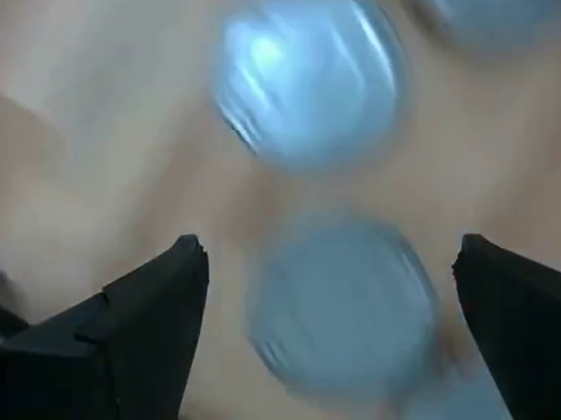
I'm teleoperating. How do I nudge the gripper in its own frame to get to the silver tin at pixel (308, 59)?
left 1 mm; up 38 mm; forward 144 mm
